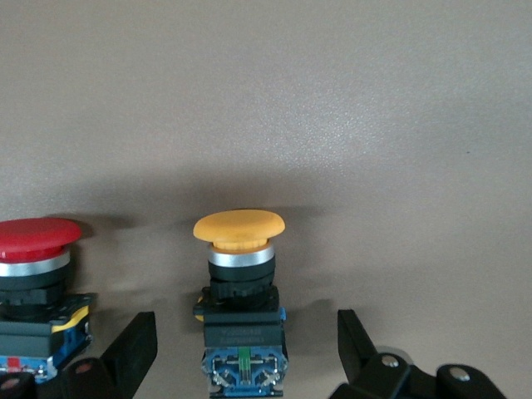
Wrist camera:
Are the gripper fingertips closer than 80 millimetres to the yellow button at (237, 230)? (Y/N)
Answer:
Y
